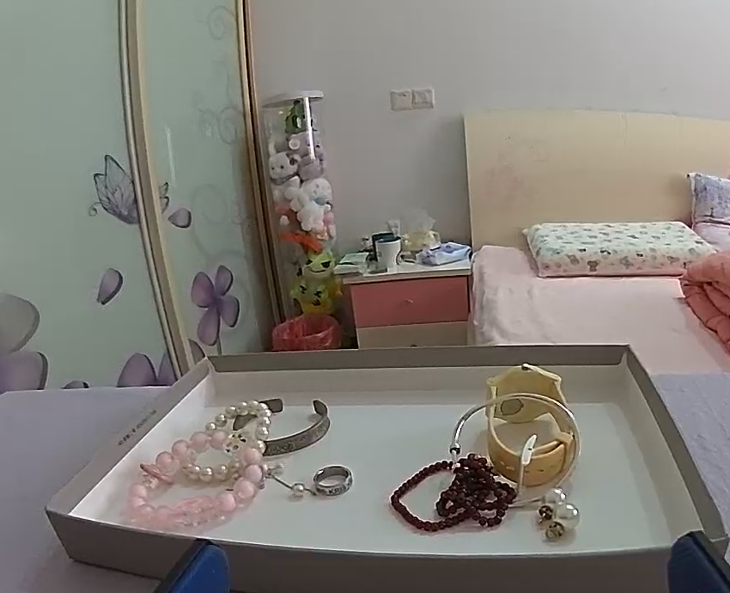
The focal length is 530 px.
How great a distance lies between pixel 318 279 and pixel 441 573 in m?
1.999

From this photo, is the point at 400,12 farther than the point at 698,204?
Yes

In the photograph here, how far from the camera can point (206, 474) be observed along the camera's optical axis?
0.986 ft

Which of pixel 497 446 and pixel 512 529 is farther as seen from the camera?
pixel 497 446

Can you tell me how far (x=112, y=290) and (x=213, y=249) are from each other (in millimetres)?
582

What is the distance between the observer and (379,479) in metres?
0.284

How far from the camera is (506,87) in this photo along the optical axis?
2.035 meters

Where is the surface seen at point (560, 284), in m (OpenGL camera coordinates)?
(0.618, 0.048, -1.615)

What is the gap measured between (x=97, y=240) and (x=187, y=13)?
963mm

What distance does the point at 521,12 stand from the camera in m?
1.940

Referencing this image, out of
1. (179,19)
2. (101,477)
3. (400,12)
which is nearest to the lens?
(101,477)

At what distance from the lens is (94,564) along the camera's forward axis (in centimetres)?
23.3

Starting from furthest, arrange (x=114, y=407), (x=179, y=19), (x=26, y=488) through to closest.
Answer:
1. (x=179, y=19)
2. (x=114, y=407)
3. (x=26, y=488)

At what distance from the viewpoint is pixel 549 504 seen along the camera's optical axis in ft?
0.744

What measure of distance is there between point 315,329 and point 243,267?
39.2cm

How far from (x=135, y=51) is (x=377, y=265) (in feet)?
3.928

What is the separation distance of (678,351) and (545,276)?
26.49 inches

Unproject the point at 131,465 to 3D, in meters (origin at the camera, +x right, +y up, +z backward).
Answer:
(-0.157, -0.102, -0.312)

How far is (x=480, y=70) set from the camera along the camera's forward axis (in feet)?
6.691

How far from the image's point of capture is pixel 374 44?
2086 mm

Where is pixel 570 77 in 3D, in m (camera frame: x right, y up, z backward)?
(0.808, 0.947, -1.970)

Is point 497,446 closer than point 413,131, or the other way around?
point 497,446

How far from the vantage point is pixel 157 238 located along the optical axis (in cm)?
151.4
